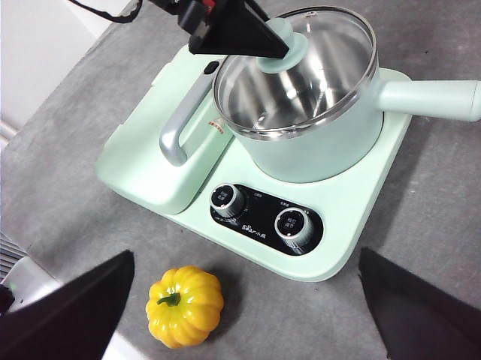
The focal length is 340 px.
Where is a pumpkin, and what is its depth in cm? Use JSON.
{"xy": [186, 306], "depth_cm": 34.0}
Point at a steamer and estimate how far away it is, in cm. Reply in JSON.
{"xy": [316, 143], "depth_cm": 29.8}
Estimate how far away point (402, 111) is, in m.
0.292
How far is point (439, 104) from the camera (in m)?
0.270
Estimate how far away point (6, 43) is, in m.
1.235
